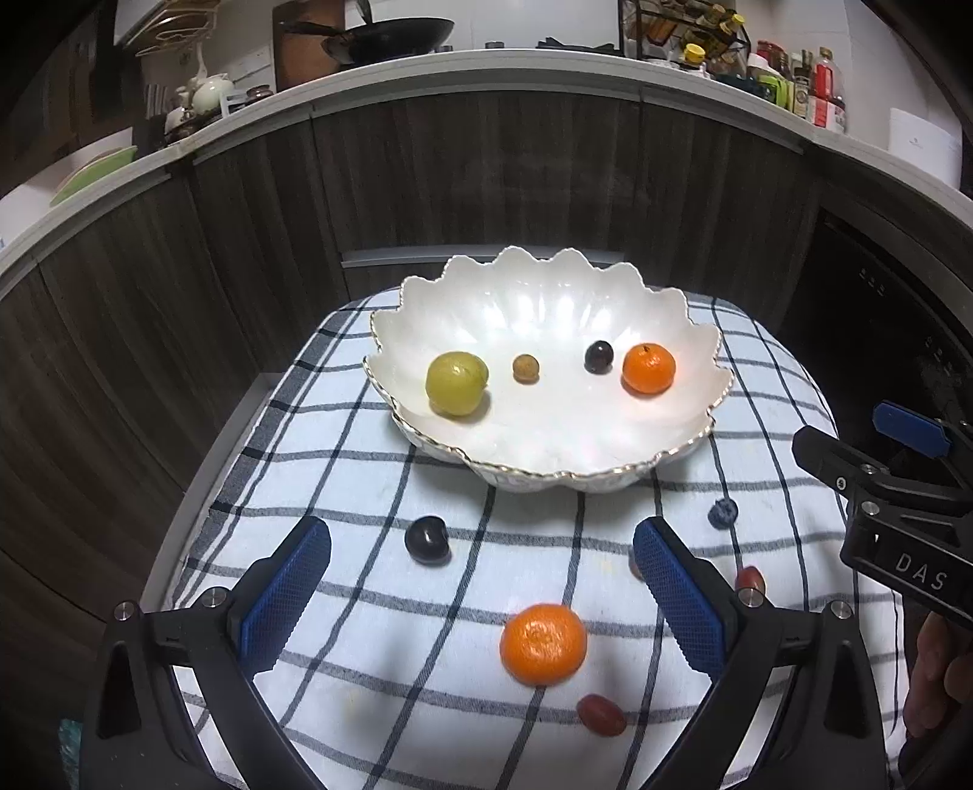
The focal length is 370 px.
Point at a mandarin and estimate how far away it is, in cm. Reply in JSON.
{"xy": [649, 367], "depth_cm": 28.0}
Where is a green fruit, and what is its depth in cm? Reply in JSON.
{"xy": [457, 382], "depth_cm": 26.2}
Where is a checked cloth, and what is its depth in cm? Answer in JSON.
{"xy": [364, 698], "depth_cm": 15.3}
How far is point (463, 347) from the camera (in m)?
0.350
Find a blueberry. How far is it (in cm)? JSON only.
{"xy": [723, 512], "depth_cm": 21.0}
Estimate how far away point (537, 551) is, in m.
0.220
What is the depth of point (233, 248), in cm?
69.3
